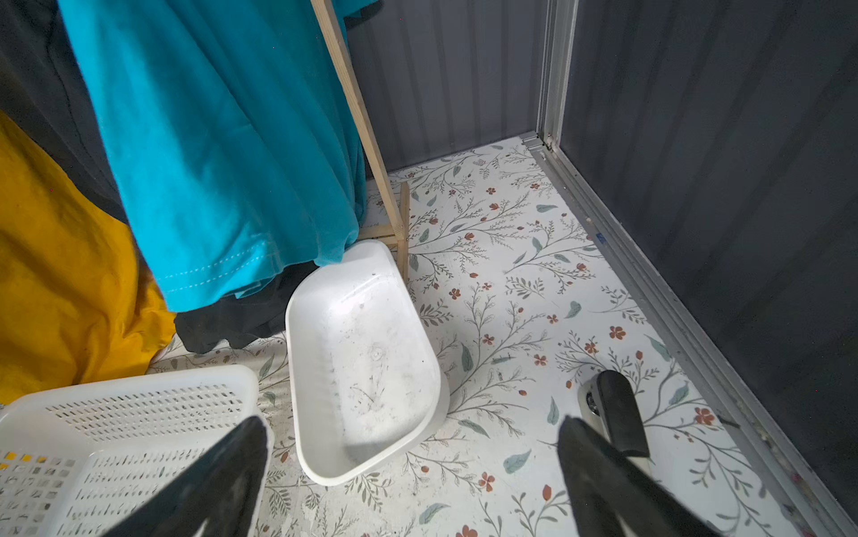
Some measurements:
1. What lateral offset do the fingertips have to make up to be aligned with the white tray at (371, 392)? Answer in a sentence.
It's 5.7 centimeters left.
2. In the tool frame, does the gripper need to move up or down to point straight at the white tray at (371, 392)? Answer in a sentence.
Shift down.
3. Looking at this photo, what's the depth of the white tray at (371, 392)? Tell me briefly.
Somewhere near 36.6 centimeters.
